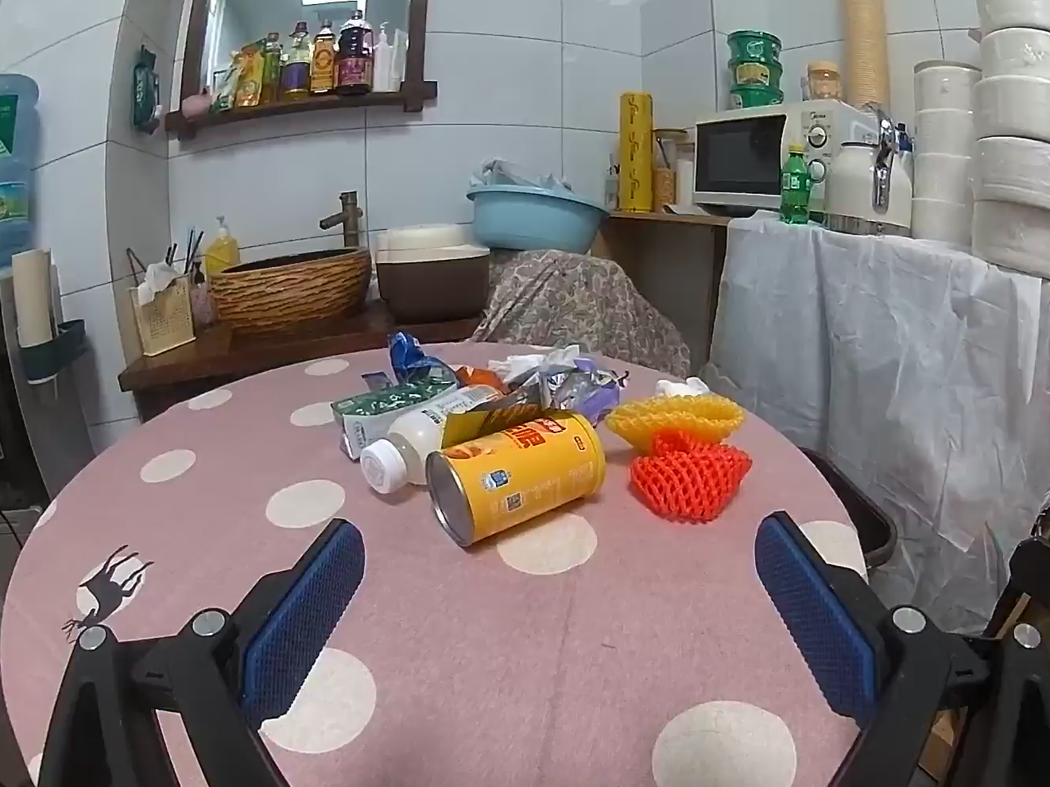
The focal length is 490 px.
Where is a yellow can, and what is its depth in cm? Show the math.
Position in the image: (514, 487)
Opposite edges: (501, 432), (532, 518)
Size in the image = √((532 − 501)² + (518 − 432)²) = 91 px
Real size ≈ 6.2 cm
Depth = focal length × real size / size in the image = 490 × 6.2 / 91 = 33.4 cm
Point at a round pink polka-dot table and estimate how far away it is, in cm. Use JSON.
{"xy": [478, 657], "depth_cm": 22.7}
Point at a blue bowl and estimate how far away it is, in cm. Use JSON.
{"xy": [534, 216], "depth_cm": 104.1}
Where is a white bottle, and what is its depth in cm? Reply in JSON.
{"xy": [407, 447], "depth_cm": 36.2}
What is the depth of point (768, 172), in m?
0.937
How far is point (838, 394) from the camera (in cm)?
71.8
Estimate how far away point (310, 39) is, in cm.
93.4
